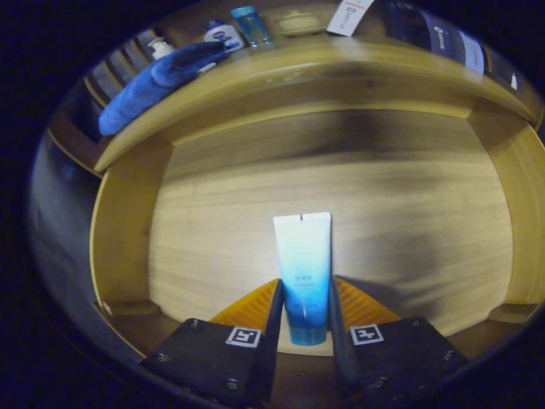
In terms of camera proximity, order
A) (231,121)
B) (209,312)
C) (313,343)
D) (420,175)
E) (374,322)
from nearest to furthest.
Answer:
(374,322) < (313,343) < (420,175) < (209,312) < (231,121)

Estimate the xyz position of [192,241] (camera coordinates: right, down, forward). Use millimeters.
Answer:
(-102, 50, 214)

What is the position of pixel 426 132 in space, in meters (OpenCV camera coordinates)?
(0.185, -0.110, 0.156)

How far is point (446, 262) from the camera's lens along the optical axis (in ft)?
0.357

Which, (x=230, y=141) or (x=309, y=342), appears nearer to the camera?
(x=309, y=342)

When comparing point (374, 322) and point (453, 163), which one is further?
point (453, 163)

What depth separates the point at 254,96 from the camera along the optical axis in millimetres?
198

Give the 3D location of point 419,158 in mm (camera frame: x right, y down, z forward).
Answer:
(157, -62, 151)

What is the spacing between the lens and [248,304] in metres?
0.104

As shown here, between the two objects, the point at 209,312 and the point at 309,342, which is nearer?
the point at 309,342

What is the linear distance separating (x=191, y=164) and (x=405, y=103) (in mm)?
322

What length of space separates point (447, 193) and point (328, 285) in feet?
0.534

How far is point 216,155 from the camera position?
24.7 centimetres

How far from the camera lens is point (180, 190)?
0.252m

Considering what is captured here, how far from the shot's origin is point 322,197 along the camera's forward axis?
0.176m

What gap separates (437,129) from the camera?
0.150m

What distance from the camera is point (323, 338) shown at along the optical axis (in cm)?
11.6

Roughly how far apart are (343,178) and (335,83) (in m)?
0.134

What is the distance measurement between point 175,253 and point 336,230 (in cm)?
20.7

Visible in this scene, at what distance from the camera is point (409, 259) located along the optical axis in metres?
0.126

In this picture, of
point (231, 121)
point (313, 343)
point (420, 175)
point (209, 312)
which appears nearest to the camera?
point (313, 343)

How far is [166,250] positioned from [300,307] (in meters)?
0.204

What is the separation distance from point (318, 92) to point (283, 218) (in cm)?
17.7
